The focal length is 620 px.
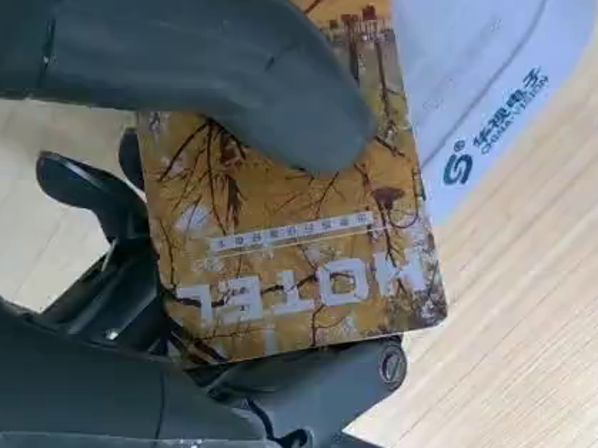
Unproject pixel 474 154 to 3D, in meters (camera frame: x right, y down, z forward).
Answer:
(0.047, -0.018, 0.160)

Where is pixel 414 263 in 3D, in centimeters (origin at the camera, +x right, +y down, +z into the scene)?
(2.3, 0.8, 12.3)

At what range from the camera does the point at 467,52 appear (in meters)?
0.145

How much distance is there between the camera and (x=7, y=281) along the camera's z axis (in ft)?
0.668

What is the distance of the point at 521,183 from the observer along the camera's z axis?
195 mm

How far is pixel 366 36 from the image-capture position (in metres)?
0.123

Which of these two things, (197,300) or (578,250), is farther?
(578,250)

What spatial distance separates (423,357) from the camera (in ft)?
0.761

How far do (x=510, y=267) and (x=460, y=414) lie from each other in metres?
0.076

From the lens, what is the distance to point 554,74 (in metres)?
0.151

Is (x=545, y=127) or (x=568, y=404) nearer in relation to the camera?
(x=545, y=127)

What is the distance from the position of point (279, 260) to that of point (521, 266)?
0.124 meters

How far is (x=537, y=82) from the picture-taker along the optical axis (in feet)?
0.498

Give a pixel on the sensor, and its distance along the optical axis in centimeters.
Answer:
(490, 12), 14.0 centimeters

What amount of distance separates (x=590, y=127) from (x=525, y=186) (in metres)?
0.027

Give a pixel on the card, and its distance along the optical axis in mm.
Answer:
[284,200], 122 mm

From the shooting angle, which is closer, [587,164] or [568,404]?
[587,164]

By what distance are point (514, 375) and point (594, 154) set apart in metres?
0.100

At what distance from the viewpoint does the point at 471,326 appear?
0.227 metres
